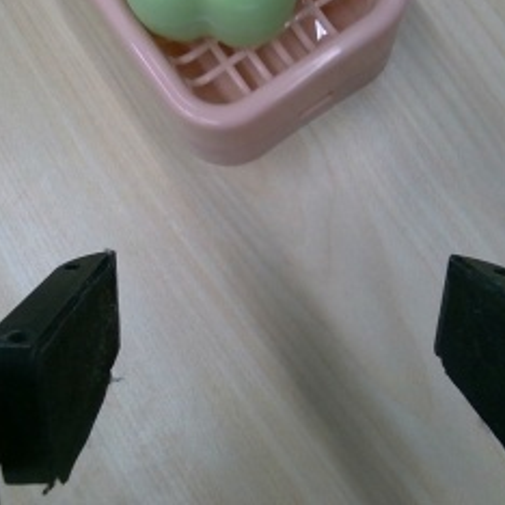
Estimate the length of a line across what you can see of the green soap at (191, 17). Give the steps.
Actual size ≈ 4.4 cm
Opposite edges: (139, 17), (288, 17)
Apparent size = 288 - 139 = 149 px
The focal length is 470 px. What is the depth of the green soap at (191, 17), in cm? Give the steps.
Distance from the camera = focal length · actual size / apparent size = 470 · 4.4 / 149 = 13.9 cm
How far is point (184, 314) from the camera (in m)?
0.17
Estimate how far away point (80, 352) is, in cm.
7.8
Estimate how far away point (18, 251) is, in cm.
17.4
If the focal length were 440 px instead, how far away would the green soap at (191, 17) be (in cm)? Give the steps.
Distance from the camera = focal length · actual size / apparent size = 440 · 4.4 / 149 = 13.0 cm
